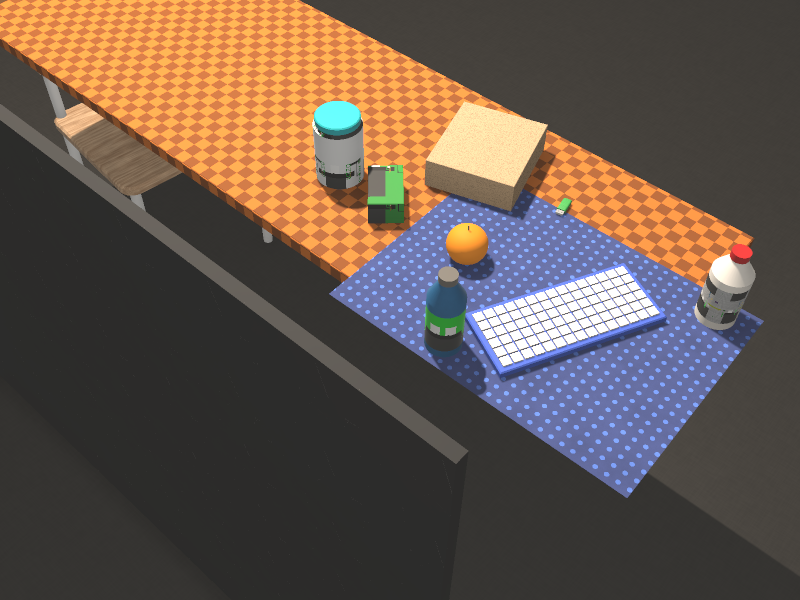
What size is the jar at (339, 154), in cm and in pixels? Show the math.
Physical size ≈ 15.5 cm
Endpoints: (336, 101), (341, 188)
Size in pixels = sqrt((341 - 336)^2 + (188 - 101)^2) = 87 px
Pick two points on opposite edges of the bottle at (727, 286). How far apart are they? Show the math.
Physical size ≈ 6.2 cm
Endpoints: (707, 278), (746, 294)
Size in pixels = sqrt((746 - 707)^2 + (294 - 278)^2) = 42 px
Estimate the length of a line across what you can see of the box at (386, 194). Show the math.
Physical size ≈ 6.2 cm
Endpoints: (368, 194), (403, 194)
Size in pixels = 403 - 368 = 35 px
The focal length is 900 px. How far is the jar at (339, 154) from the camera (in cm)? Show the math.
Depth = focal length * physical size / size in pixels = 900 * 15.5 / 87 = 160.3 cm
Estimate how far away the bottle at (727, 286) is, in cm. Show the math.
Depth = focal length * physical size / size in pixels = 900 * 6.2 / 42 = 132.9 cm
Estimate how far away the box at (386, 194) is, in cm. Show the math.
Depth = focal length * physical size / size in pixels = 900 * 6.2 / 35 = 159.4 cm
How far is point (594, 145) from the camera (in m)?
3.185
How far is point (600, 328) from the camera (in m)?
1.432
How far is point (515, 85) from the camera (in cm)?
340.9
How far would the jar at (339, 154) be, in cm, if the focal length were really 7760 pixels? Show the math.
Depth = focal length * physical size / size in pixels = 7760 * 15.5 / 87 = 1382.5 cm
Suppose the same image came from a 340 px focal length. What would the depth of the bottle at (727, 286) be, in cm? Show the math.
Depth = focal length * physical size / size in pixels = 340 * 6.2 / 42 = 50.2 cm
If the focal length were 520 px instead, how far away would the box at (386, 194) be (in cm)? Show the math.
Depth = focal length * physical size / size in pixels = 520 * 6.2 / 35 = 92.1 cm
